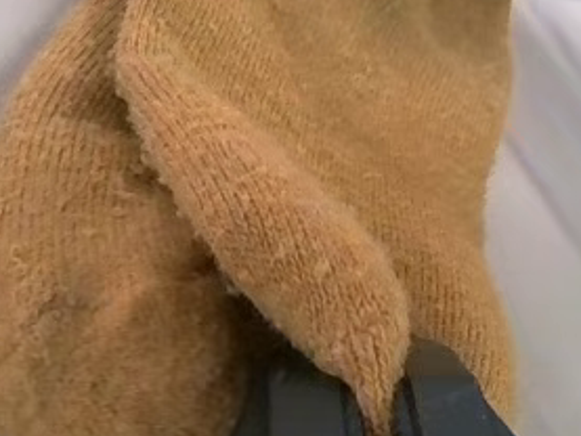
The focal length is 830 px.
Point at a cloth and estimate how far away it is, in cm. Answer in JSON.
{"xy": [242, 149], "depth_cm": 9.6}
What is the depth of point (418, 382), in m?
0.076
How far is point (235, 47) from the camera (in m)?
0.124
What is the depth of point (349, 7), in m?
0.153
